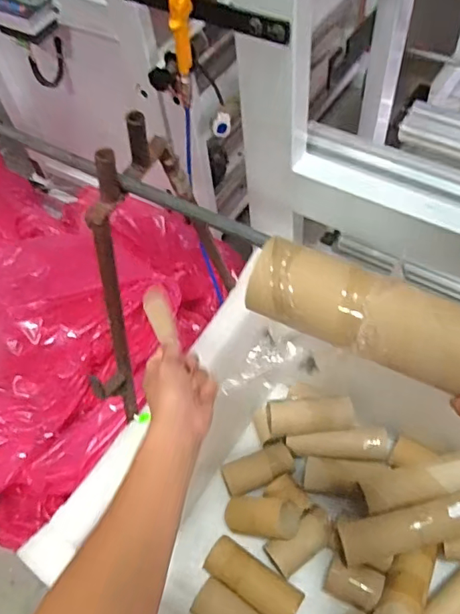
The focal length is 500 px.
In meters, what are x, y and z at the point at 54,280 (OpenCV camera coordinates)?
(-0.424, -0.062, 1.244)

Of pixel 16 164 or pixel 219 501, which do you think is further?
pixel 16 164

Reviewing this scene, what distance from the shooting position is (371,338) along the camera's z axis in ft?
1.46

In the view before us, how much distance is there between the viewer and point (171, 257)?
55.84 inches

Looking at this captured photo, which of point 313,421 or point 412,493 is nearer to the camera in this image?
point 412,493

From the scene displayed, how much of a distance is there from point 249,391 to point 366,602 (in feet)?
1.69

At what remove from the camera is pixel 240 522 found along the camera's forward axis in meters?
1.08

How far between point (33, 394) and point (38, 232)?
47.1 cm

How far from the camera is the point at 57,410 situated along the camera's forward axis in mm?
1207

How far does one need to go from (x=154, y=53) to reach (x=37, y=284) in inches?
22.69

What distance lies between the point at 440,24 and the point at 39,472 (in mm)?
2028

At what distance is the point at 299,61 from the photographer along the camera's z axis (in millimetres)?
722

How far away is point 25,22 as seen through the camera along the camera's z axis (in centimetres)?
115.0

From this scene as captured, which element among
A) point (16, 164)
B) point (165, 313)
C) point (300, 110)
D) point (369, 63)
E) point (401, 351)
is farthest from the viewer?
point (16, 164)

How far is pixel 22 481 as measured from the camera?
116.2cm

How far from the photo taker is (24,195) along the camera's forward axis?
1.80m

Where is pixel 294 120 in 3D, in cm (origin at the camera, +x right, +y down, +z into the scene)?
(10.1, -29.0, 80.4)

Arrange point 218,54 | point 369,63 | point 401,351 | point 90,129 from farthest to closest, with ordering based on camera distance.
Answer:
1. point 90,129
2. point 369,63
3. point 218,54
4. point 401,351

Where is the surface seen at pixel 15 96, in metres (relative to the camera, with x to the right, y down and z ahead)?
(-0.615, -0.604, 1.517)

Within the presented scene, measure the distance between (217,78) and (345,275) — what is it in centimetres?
82.1

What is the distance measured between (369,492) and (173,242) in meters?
0.82

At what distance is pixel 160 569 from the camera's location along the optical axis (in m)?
0.35

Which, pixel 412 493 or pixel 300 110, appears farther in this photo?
pixel 412 493
